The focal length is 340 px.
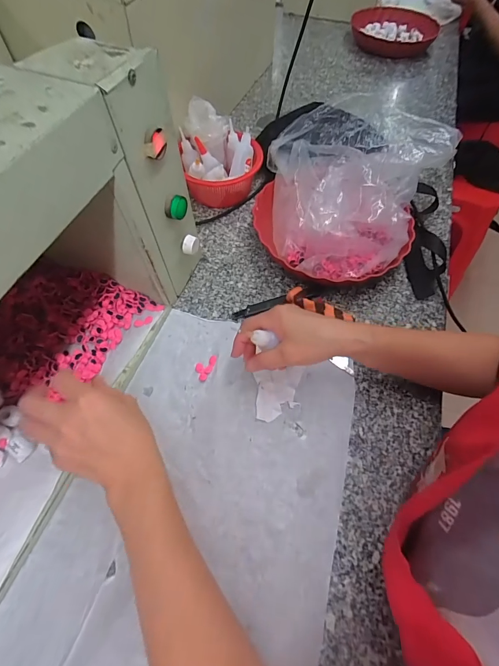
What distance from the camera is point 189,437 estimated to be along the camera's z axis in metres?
0.408

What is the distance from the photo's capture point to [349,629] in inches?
12.86

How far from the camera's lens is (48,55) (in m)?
0.267

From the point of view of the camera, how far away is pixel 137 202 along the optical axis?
0.327m

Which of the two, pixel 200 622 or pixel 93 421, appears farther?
pixel 93 421

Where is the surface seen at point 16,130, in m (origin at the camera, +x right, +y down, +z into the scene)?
(-0.150, -0.131, 0.213)

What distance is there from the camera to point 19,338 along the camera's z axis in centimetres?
43.6

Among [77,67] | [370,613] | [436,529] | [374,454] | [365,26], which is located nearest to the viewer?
[436,529]

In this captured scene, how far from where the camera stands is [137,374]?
440 mm

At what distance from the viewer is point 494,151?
0.905 metres

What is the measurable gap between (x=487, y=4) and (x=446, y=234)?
3.797ft

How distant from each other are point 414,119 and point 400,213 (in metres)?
0.227

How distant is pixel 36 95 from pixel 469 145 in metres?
1.055

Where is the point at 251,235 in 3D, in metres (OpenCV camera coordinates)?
(0.005, -0.168, 0.557)

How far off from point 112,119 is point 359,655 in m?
0.506

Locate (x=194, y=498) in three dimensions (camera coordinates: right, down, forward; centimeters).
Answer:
(-5.7, 17.3, 37.5)

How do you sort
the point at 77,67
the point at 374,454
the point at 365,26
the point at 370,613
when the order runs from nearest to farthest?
the point at 77,67 → the point at 370,613 → the point at 374,454 → the point at 365,26

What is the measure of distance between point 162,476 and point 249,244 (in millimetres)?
371

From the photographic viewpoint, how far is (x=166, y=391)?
43.4cm

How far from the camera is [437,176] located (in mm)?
615

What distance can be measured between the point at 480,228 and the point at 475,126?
421 mm

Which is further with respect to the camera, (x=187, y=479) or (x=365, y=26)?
(x=365, y=26)
